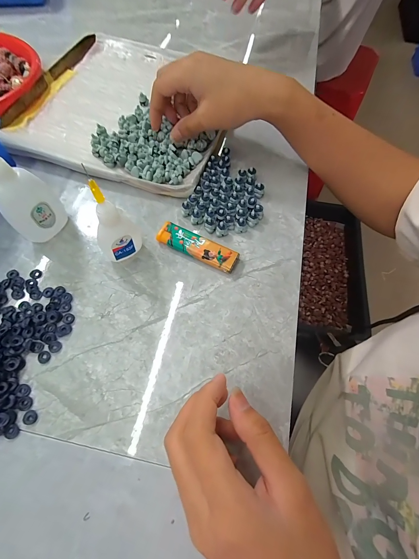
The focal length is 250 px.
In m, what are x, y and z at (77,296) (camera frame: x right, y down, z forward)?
(-0.116, 0.015, 0.222)

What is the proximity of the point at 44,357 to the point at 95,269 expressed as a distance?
0.082 meters

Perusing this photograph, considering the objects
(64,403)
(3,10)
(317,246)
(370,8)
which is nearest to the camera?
(64,403)

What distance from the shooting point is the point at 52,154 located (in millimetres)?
263

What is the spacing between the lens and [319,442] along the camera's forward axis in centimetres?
27.2

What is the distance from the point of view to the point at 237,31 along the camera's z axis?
425 mm

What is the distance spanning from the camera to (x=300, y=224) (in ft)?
0.871

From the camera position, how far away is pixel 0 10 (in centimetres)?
41.0

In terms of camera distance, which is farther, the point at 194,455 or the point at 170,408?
the point at 170,408

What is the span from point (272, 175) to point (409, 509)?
31.6cm

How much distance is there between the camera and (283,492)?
13.0cm

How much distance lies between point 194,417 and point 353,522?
0.675 ft

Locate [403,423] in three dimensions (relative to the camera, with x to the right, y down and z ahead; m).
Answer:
(0.172, 0.128, 0.224)

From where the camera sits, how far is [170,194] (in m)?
0.265

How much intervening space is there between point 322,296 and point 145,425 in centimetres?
101.5

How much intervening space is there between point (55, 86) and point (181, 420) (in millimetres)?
426

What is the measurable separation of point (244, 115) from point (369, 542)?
38.1 cm

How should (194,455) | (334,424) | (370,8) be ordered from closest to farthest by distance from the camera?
(194,455)
(334,424)
(370,8)

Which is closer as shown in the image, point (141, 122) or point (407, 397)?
point (407, 397)

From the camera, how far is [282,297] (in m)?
0.231

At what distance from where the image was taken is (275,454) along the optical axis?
0.462ft

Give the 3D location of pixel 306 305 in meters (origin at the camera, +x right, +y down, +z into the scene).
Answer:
(0.398, 0.108, 1.035)

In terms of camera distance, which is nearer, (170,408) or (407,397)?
(170,408)
